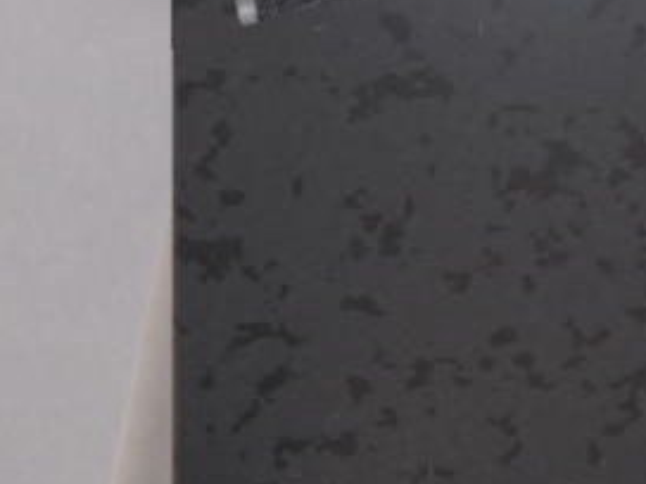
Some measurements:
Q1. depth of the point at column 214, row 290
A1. 34.6 cm.

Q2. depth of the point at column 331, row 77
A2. 31.2 cm.

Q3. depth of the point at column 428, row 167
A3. 32.6 cm.

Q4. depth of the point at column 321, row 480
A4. 38.4 cm.

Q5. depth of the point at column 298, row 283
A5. 34.5 cm.

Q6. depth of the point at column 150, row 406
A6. 52.7 cm.

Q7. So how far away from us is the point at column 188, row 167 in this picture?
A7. 32.5 cm.

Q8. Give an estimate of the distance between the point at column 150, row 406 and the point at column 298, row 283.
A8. 20.4 cm.

